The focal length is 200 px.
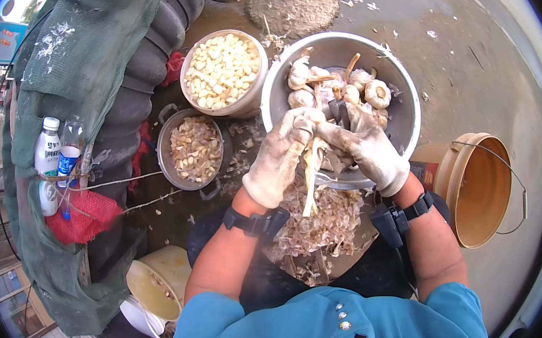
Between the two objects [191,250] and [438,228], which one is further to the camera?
[191,250]

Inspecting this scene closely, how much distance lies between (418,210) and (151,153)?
102.4 cm

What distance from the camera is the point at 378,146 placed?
0.23 metres

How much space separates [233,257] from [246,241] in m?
0.03

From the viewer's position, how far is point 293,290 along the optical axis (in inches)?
15.77

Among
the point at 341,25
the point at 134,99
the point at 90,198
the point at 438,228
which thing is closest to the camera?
the point at 438,228

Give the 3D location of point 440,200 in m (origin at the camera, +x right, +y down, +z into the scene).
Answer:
(0.332, 0.064, 0.290)

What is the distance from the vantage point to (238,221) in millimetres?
272

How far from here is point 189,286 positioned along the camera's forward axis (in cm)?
27.3

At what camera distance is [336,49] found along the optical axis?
373 mm

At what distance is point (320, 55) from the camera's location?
39.5 centimetres

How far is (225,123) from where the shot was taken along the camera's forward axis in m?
0.77

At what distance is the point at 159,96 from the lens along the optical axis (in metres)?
0.83

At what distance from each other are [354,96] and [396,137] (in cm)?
12.7

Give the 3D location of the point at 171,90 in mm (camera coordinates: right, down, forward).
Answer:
(-467, -366, 818)

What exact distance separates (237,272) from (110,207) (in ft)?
1.01

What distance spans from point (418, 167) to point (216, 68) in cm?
69.9

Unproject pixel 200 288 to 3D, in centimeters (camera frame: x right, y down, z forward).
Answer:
(-10.9, 18.9, 26.5)

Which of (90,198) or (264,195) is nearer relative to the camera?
(264,195)

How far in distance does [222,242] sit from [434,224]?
31.3 centimetres

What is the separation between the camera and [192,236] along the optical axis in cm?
34.6

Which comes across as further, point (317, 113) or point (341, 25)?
point (341, 25)

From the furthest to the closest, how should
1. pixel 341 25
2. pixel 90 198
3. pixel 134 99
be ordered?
pixel 341 25
pixel 134 99
pixel 90 198
